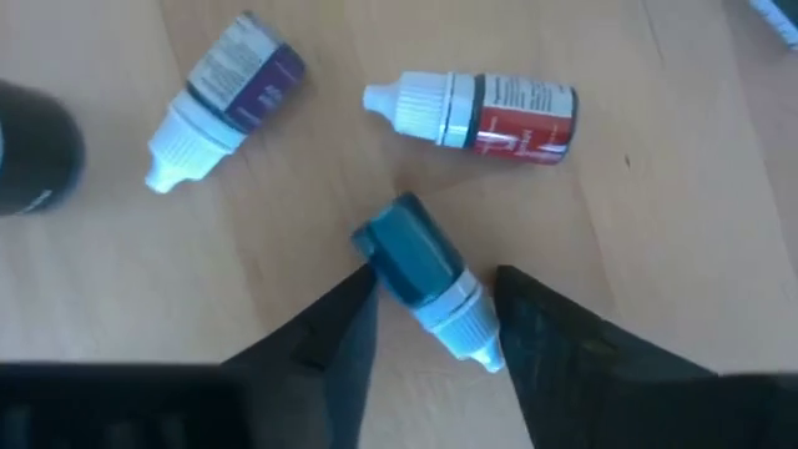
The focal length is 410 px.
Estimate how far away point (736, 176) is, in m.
0.103
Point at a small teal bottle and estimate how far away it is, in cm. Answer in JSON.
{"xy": [418, 267], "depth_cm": 9.2}
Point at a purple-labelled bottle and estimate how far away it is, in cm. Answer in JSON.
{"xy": [231, 87], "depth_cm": 9.0}
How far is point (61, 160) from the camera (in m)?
0.102
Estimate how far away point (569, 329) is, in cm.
7.1
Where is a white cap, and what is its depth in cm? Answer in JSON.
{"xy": [468, 327], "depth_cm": 9.5}
